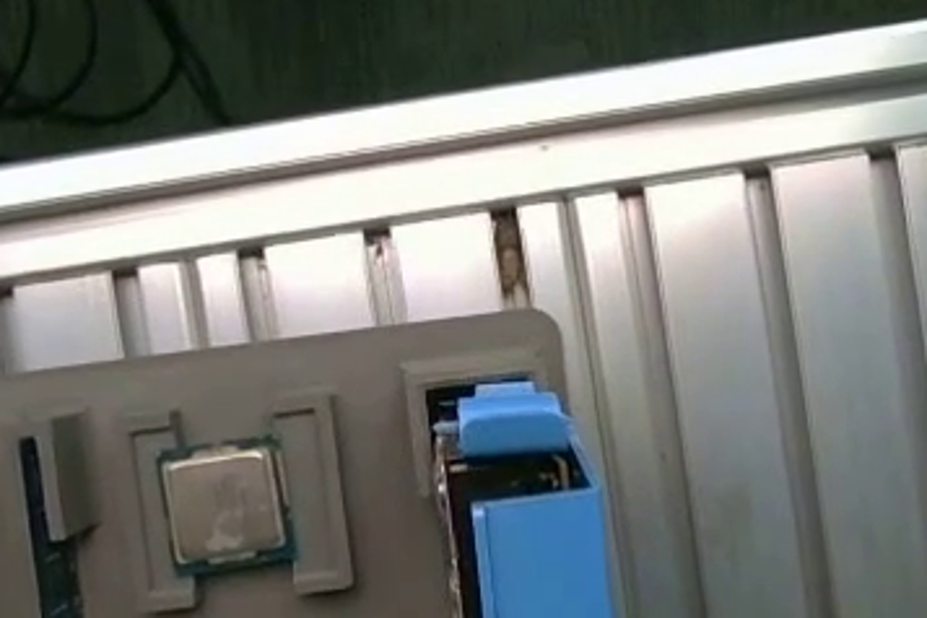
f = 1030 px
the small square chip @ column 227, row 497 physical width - 35 millimeters
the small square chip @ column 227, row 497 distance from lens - 301 millimeters
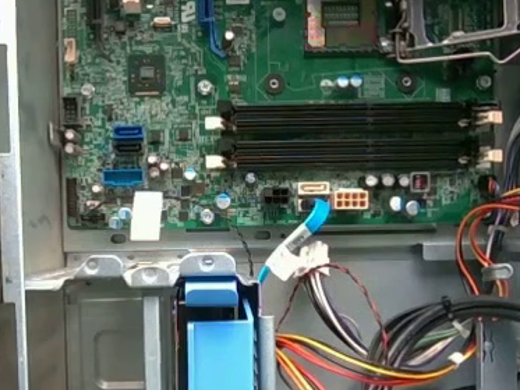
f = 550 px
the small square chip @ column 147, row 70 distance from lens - 306 millimeters
